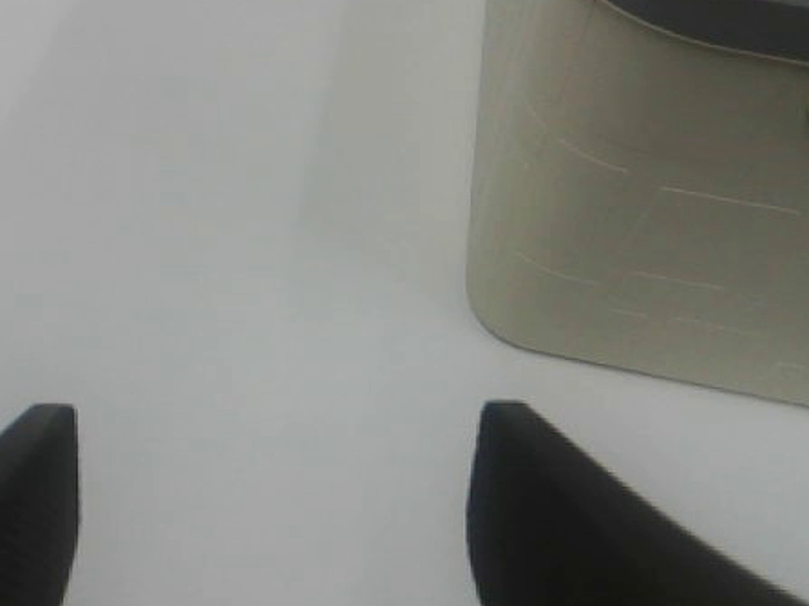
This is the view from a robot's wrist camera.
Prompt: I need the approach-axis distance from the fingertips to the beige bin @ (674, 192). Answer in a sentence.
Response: Counting only the direction the gripper points, the beige bin @ (674, 192) is ahead of the jaw tips by 18.3 centimeters.

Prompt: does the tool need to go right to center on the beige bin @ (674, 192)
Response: yes

